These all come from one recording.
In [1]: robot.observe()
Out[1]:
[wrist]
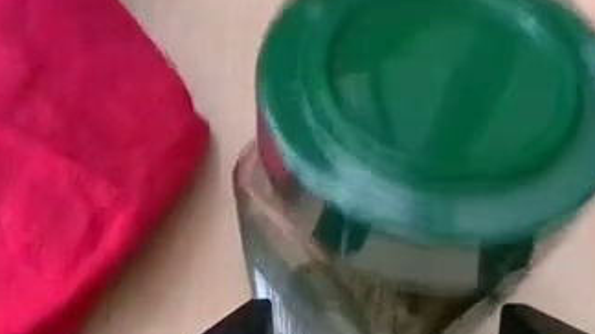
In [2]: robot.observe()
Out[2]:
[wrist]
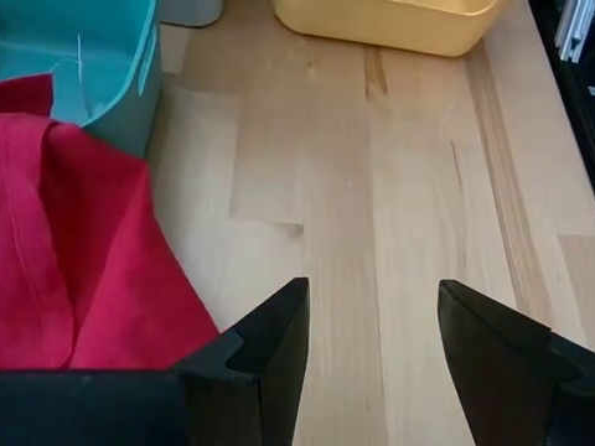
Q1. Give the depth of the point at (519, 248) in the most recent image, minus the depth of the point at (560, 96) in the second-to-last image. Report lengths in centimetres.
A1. 20

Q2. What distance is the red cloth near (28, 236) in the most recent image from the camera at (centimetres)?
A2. 18

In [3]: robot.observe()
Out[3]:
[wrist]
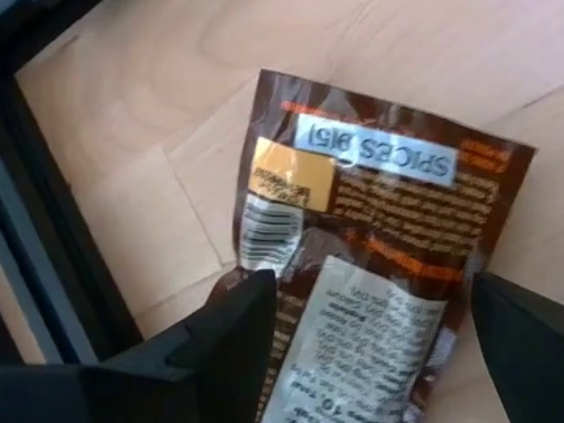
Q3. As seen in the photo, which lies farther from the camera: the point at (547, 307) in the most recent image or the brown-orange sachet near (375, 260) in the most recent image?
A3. brown-orange sachet near (375, 260) in the most recent image

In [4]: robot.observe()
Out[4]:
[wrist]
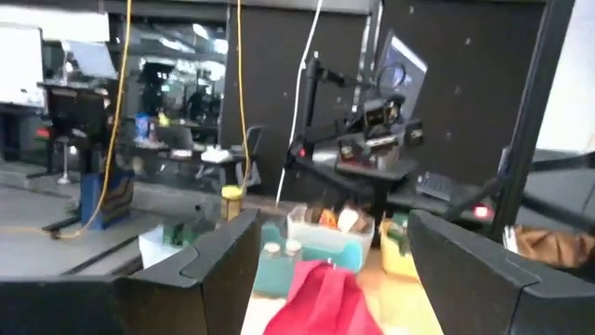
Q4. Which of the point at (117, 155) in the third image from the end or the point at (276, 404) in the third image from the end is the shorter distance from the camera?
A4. point at (276, 404) in the third image from the end

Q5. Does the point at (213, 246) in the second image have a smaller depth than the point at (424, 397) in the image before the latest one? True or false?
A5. False.

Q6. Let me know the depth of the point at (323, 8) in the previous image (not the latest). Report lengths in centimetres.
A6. 13

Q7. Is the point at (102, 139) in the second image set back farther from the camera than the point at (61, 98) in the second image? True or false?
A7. False.

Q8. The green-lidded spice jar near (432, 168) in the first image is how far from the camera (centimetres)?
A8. 6

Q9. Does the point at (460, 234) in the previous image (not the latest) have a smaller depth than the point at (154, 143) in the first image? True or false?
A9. True.

